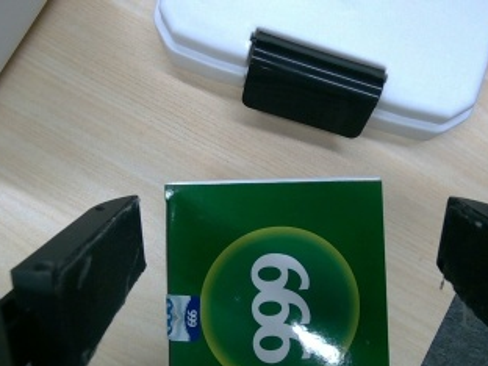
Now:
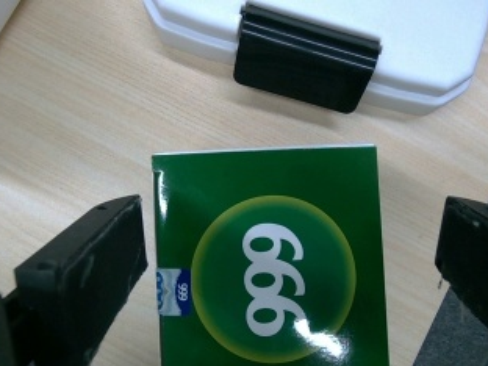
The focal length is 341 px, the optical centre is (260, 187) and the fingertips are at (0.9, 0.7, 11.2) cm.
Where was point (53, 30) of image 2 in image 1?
[67, 49]
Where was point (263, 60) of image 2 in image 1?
[272, 85]
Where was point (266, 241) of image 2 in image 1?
[274, 271]
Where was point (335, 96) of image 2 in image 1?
[340, 121]
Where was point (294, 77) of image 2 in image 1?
[302, 102]
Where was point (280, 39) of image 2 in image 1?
[289, 66]
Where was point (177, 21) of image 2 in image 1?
[188, 44]
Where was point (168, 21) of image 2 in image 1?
[179, 44]
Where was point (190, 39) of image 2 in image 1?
[200, 63]
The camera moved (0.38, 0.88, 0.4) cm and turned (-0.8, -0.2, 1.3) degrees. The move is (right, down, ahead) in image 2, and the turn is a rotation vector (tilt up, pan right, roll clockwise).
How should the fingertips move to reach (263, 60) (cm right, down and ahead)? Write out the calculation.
In image 1: (272, 85)
Lens distortion: small
With the camera's turn undone = (272, 85) rotated by (0.8, 0.2, -1.3) degrees = (271, 80)
Disparity in y = 80 − 60 = 20 px
Pixels from centre = 80 − 187 = -107 px
Depth = (focal length × move down − pixels from centre × move ahead) / disparity = (341 × 0.88 − (-107) × 0.4) / 20 = (300.08 − (-42.8)) / 20 = 342.88 / 20 = 17.1 cm
Right of the camera = (x − centre x) × depth / focal length = (263 − 260) × 17.1 / 341 = 0.2 cm
Down from the camera = (y − centre y) × depth / focal length = (60 − 187) × 17.1 / 341 = -6.4 cm
From the fingertips = (right, down, depth) − fingertips = (0.2, -6.4, 17.1) − (0.9, 0.7, 11.2) = (-0.7, -7.1, 5.9) cm
Between the fingers? no
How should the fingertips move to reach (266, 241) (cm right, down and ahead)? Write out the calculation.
In image 1: (274, 271)
Lens distortion: small
With the camera's turn undone = (274, 271) rotated by (0.8, 0.2, -1.3) degrees = (277, 266)
Disparity in y = 266 − 241 = 25 px
Pixels from centre = 266 − 187 = 79 px
Depth = (focal length × move down − pixels from centre × move ahead) / disparity = (341 × 0.88 − 79 × 0.4) / 25 = (300.08 − 31.6) / 25 = 268.48 / 25 = 10.7 cm
Right of the camera = (x − centre x) × depth / focal length = (266 − 260) × 10.7 / 341 = 0.2 cm
Down from the camera = (y − centre y) × depth / focal length = (241 − 187) × 10.7 / 341 = 1.7 cm
From the fingertips = (right, down, depth) − fingertips = (0.2, 1.7, 10.7) − (0.9, 0.7, 11.2) = (-0.7, 1.0, -0.5) cm
Between the fingers? yes
